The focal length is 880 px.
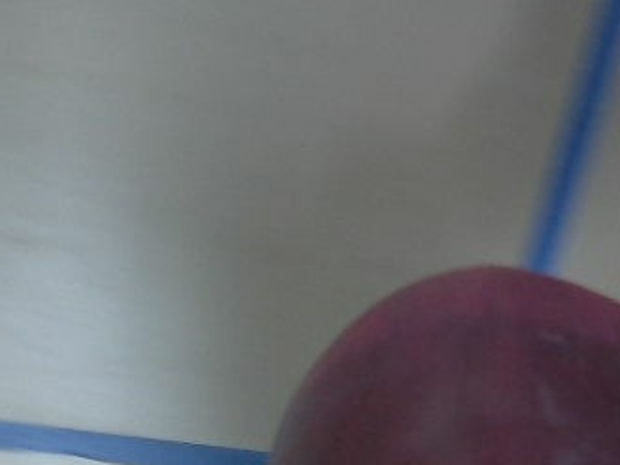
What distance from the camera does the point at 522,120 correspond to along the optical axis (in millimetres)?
244

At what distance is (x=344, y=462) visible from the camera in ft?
0.41

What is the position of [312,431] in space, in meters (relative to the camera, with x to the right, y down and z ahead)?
(0.000, 0.032, 0.140)

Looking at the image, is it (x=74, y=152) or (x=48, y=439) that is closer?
(x=74, y=152)

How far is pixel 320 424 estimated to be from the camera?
0.14 metres

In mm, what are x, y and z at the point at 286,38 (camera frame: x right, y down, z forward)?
(-6, -52, 239)

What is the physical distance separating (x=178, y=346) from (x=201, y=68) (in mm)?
82

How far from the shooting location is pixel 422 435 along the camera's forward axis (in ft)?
0.41

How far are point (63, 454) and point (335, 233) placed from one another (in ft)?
0.35

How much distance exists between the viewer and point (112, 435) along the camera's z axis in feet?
0.90

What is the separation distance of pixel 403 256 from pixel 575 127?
6.2 cm

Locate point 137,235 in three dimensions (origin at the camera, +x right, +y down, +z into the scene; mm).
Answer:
(-48, 1, 256)

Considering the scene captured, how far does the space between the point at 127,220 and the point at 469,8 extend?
11.1 cm

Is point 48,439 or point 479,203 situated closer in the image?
point 479,203

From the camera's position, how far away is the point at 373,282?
0.849 ft

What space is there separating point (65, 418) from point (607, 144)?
0.18 metres

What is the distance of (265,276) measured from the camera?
259 mm

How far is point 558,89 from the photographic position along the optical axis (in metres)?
0.24

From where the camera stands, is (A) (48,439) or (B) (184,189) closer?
(B) (184,189)

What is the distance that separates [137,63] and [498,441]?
159 millimetres

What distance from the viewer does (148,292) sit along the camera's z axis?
0.855ft
